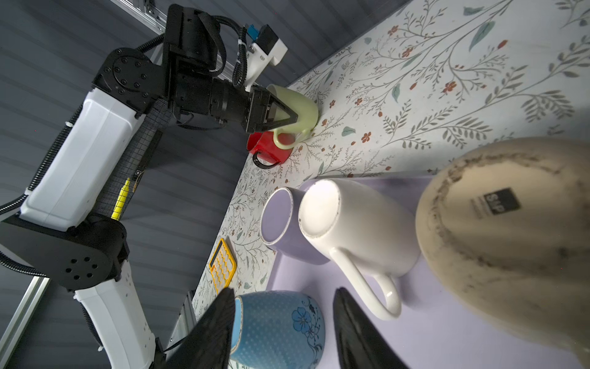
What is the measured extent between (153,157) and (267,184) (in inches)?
16.10

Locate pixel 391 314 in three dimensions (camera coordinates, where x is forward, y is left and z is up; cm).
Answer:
(16.9, -8.7, -10.3)

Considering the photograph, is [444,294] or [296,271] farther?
[296,271]

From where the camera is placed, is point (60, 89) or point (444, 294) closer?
point (444, 294)

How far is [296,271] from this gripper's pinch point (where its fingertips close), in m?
0.25

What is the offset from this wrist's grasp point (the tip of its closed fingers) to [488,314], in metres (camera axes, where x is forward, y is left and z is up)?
(0.008, -0.103, -0.012)

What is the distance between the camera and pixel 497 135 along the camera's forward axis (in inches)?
7.30

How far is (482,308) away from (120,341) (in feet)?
1.51

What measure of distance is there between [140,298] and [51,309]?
0.656ft

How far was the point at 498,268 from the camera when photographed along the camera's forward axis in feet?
0.30

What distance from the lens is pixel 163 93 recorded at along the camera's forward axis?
0.28 m

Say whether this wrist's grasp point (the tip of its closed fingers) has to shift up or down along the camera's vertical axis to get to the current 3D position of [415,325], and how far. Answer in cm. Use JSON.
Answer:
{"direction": "down", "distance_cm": 6.8}

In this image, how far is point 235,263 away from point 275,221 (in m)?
0.29

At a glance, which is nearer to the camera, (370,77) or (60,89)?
(370,77)

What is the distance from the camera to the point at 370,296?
166 mm

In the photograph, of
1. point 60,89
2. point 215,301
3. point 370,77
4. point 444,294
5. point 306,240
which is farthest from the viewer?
point 60,89

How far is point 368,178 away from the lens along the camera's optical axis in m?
0.26

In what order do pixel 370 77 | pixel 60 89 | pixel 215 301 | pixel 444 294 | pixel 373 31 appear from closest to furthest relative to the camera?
pixel 215 301, pixel 444 294, pixel 370 77, pixel 373 31, pixel 60 89

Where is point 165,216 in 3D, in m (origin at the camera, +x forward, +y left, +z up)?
(0.687, 0.395, -0.114)

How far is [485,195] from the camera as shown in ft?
0.34

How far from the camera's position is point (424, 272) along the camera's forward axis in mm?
189

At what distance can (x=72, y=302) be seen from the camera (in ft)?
1.89

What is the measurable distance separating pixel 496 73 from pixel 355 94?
0.633 ft

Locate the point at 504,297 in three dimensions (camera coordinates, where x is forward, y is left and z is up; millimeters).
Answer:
(93, -99, -49)

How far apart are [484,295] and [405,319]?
11.2 centimetres

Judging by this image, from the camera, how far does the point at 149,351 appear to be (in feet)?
1.21

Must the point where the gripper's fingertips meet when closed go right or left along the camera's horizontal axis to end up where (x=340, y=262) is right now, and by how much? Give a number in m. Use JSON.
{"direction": "right", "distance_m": 0.047}
